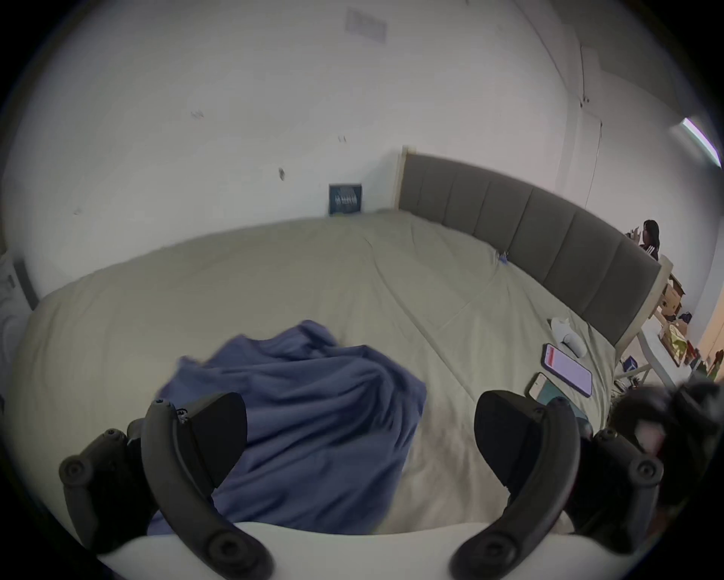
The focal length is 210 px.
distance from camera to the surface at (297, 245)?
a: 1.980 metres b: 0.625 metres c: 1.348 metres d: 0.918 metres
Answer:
b: 0.625 metres
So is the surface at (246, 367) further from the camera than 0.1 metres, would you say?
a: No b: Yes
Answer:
b: Yes
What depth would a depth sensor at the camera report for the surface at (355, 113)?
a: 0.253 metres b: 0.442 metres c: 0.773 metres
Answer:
c: 0.773 metres
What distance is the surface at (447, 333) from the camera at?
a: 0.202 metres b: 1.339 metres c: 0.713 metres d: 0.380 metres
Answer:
d: 0.380 metres
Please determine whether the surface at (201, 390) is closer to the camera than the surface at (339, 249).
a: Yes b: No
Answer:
a: Yes
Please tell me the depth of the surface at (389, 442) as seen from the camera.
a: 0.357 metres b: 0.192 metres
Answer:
b: 0.192 metres
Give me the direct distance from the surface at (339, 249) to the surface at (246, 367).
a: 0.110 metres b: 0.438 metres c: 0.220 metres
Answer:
b: 0.438 metres
